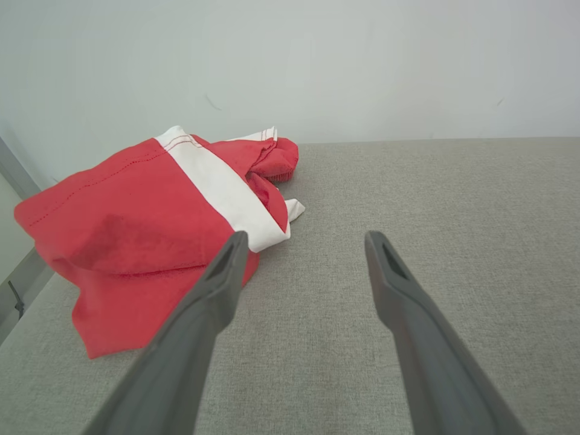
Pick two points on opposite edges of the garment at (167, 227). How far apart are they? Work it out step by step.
Physical span ≈ 23.4 cm
Endpoints: (70, 280), (297, 159)
Apparent span = √((297 - 70)² + (280 - 159)²) = 257 px
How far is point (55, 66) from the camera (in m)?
0.557
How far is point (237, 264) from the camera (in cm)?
9.5
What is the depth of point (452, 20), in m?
0.475
